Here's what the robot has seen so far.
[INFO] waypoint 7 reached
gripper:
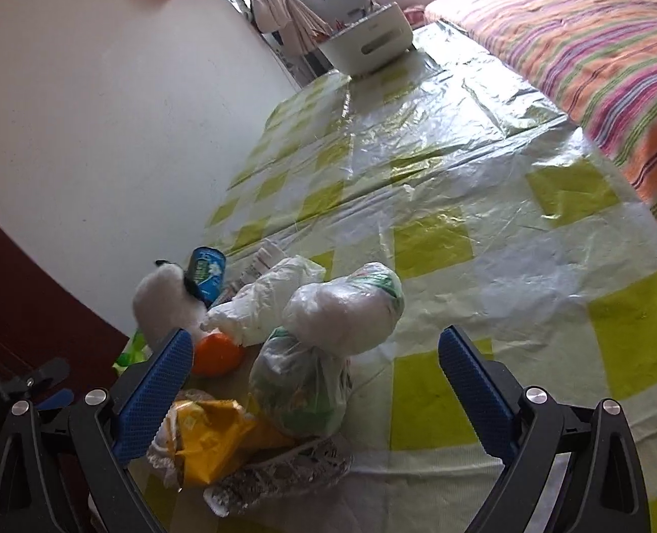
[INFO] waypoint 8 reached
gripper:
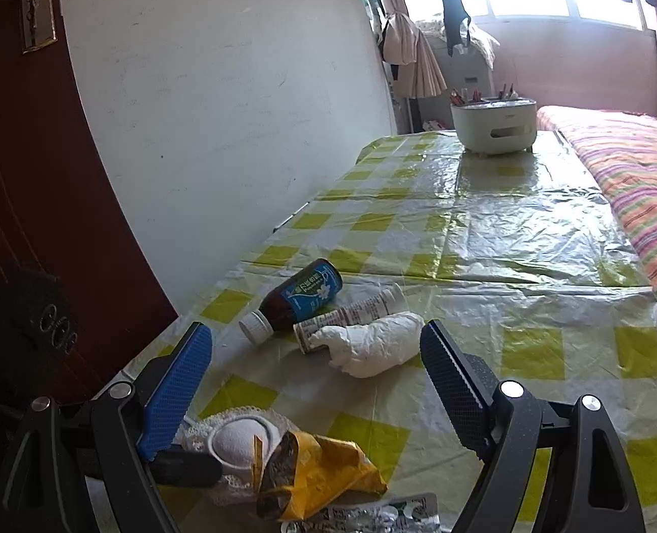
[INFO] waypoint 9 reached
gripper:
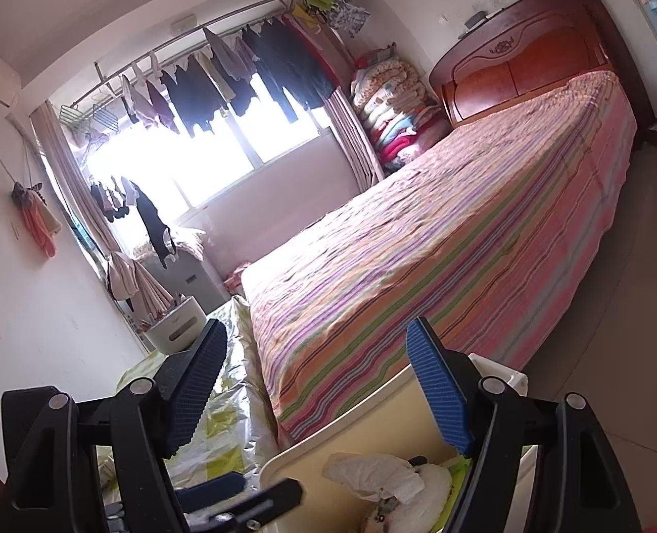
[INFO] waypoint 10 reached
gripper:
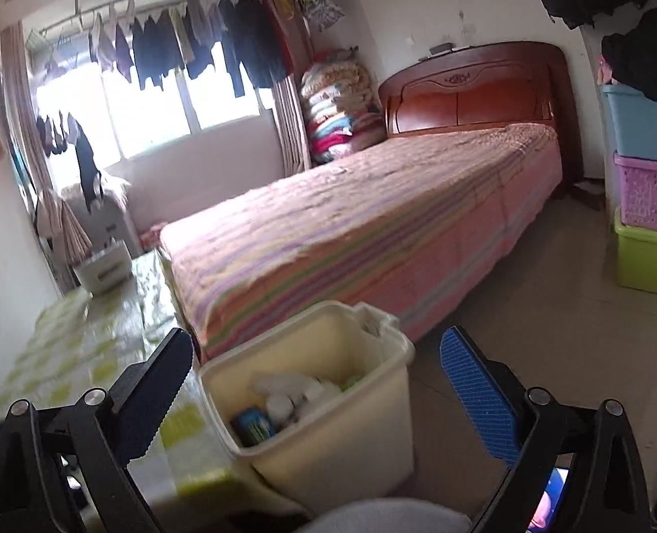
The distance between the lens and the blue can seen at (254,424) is 286 mm.
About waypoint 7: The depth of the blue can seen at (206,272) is 312 mm.
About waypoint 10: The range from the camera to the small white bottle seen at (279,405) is 302 mm.
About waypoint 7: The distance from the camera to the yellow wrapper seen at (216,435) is 150 mm.
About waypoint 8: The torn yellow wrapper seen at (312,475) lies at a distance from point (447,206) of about 429 mm.
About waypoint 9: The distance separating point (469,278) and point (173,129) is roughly 2640 mm.
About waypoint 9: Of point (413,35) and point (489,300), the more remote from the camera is point (413,35).
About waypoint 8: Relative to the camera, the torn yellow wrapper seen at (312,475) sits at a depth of 139 mm.
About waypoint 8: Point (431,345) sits 106 mm from the camera.
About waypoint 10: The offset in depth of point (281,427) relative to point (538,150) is -877 mm.
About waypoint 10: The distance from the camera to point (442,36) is 1771 mm.
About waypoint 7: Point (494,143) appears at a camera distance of 232 mm.
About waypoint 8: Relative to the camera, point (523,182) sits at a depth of 465 mm.
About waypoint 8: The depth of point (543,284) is 264 mm.
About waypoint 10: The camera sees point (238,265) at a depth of 630 mm.
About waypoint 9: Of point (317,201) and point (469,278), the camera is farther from point (317,201).
